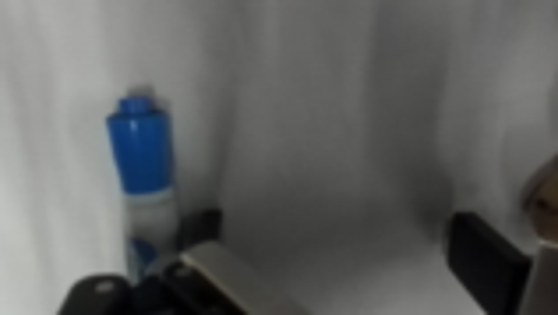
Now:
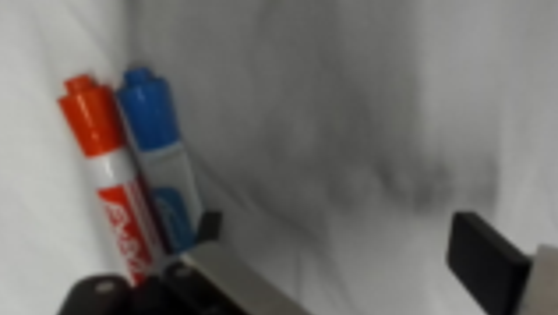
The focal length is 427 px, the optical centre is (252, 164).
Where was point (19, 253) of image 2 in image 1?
out of view
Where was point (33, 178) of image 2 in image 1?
out of view
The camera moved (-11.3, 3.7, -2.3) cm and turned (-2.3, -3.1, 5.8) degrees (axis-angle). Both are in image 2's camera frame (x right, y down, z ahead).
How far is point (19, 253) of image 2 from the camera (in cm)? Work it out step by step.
In image 1: out of view, so can't triangulate
Estimated depth: about 18.3 cm
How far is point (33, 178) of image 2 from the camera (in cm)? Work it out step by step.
In image 1: out of view, so can't triangulate
Estimated depth: about 17.3 cm
